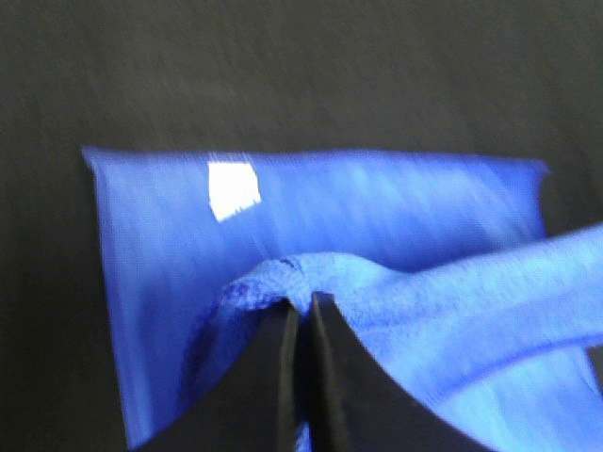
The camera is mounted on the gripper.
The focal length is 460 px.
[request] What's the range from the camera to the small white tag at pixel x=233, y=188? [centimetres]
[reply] 25.1 centimetres
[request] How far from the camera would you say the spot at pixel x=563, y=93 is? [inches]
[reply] 18.5 inches
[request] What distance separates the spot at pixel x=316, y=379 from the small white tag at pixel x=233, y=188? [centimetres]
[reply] 17.3 centimetres
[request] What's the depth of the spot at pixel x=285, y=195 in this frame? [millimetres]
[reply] 266 millimetres
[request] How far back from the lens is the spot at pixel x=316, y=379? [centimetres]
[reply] 8.8 centimetres
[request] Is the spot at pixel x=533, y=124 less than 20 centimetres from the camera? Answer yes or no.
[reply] no
